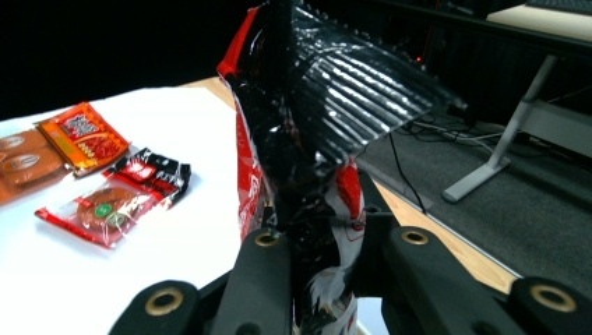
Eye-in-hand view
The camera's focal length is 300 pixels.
**Question:** Measure the straight-line distance from pixel [377, 21] to pixel [196, 85]. Measure in m.
**Answer:** 1.09 m

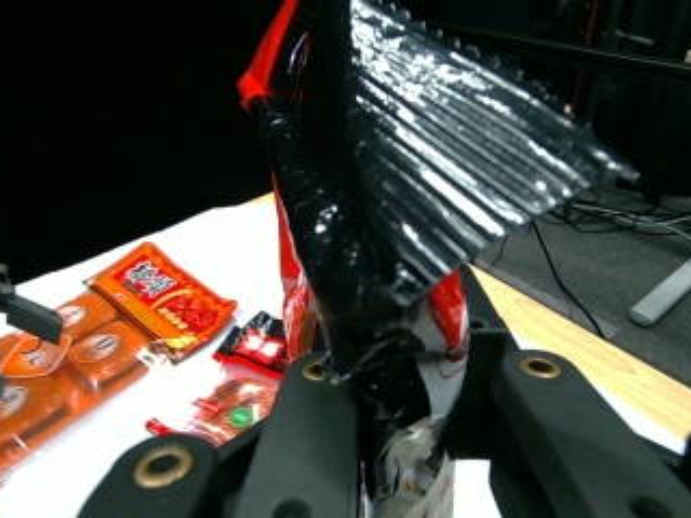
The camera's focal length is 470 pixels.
**Question:** Measure the straight-line distance from pixel [629, 348] to pixel [212, 365]. Measure in m.
**Answer:** 1.23 m

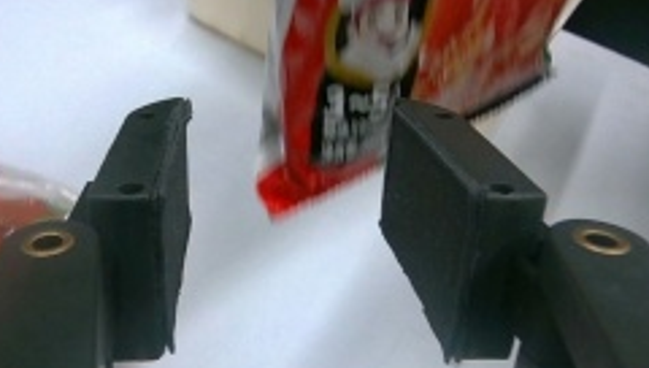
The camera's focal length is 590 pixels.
**Question:** Measure the straight-line distance from pixel [74, 96] to pixel [574, 163]. Measure in m.
**Answer:** 0.30 m

